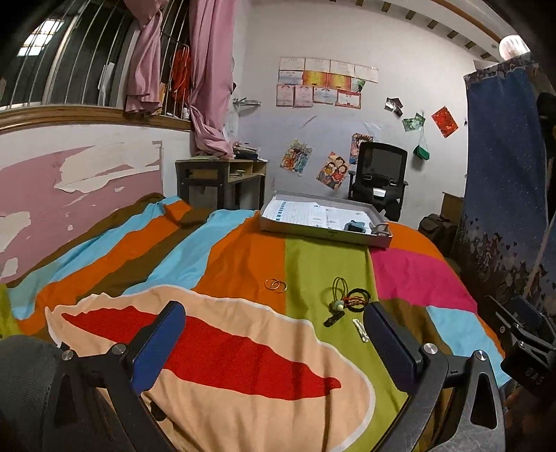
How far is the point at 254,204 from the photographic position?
100.25 inches

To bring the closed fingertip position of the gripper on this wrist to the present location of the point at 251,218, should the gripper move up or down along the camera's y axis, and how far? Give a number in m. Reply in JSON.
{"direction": "up", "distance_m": 0.124}

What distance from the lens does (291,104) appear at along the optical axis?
6.751 feet

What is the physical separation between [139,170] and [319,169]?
1872mm

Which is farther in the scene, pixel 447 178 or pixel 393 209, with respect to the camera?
pixel 447 178

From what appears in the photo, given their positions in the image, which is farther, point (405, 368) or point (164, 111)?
point (164, 111)

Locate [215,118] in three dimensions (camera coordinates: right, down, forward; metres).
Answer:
(-0.471, -0.980, 1.447)

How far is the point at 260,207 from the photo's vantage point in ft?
8.252

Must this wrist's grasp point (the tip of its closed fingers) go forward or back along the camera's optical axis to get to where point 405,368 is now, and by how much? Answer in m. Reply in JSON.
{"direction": "back", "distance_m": 0.069}

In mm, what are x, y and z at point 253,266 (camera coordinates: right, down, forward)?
(-47, 52, 464)

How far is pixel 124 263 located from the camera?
1.875 feet

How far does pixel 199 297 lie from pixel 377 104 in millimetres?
2587

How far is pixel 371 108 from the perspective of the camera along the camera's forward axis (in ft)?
6.213

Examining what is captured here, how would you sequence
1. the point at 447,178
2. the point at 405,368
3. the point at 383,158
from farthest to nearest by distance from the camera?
1. the point at 447,178
2. the point at 383,158
3. the point at 405,368

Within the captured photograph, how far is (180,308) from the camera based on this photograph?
10.2 cm

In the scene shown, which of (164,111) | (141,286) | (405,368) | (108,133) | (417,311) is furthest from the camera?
(164,111)

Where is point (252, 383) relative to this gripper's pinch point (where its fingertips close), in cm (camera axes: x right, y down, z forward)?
(-2.9, 14.5, 9.8)

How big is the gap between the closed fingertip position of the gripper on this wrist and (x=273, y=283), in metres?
0.298

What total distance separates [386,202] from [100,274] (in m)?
1.991

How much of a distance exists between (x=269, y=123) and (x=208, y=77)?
1.074 m

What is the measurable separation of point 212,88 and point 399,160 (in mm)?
1649

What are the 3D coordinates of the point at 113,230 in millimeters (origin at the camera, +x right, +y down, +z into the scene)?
(-687, -50, 722)

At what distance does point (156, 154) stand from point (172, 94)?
0.475 metres

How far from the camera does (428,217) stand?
4.653ft

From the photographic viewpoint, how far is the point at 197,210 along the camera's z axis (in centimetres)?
100.3

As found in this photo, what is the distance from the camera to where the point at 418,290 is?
0.422 meters

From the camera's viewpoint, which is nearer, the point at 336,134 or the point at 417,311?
the point at 417,311
